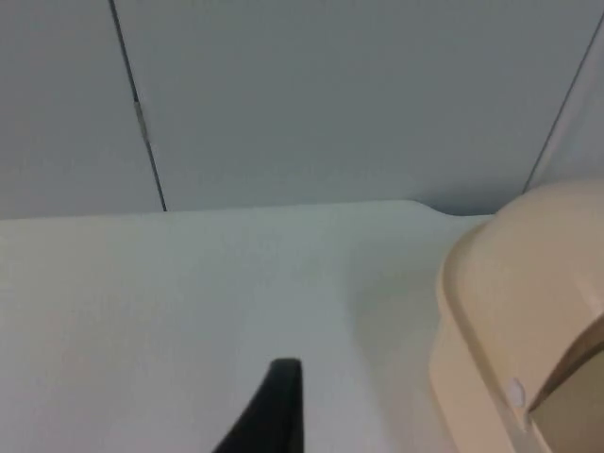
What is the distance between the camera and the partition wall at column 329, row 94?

20.6 inches

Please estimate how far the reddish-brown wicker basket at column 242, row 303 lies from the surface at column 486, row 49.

not in the image

